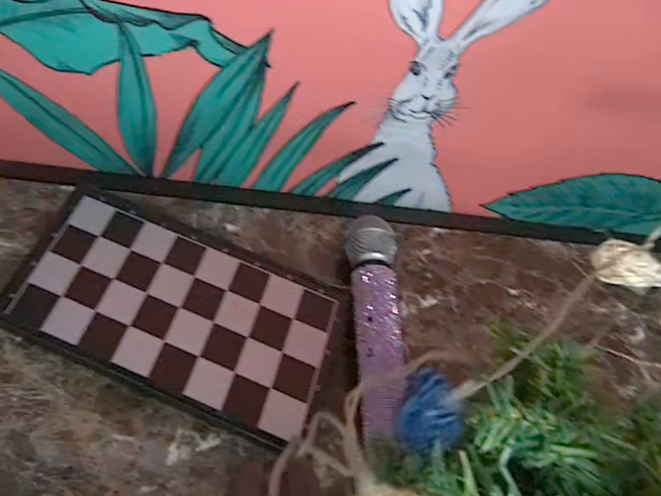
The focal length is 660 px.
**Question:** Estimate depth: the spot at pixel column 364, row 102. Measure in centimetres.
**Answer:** 65.7cm or so.

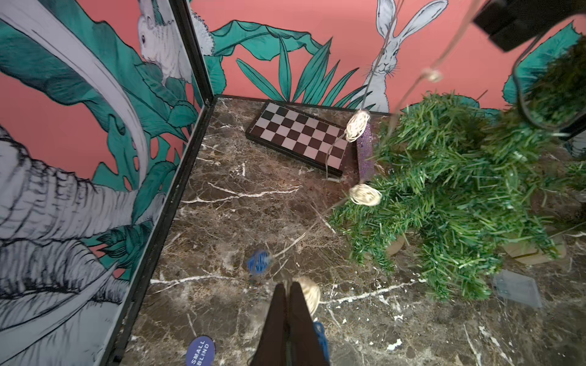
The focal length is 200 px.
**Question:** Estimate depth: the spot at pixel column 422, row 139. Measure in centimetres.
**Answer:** 21.9cm or so.

